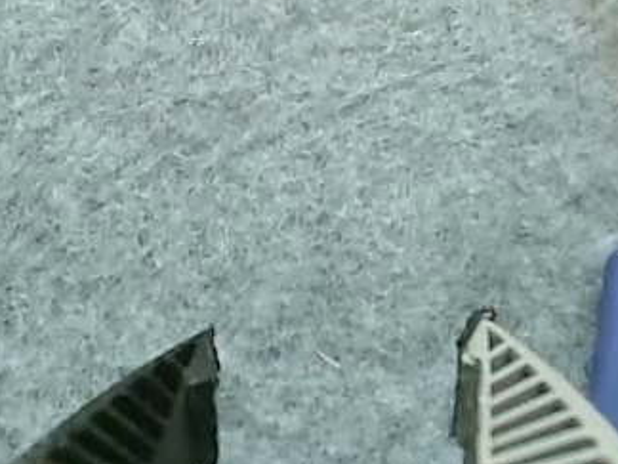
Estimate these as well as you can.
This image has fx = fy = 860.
[INFO] the surface at <311, 161> depth from viewpoint (metres): 0.165
[INFO] Distance (the surface at <2, 333>, the surface at <456, 163>) (metres): 0.093
[INFO] the surface at <35, 232> observed depth (metres): 0.170
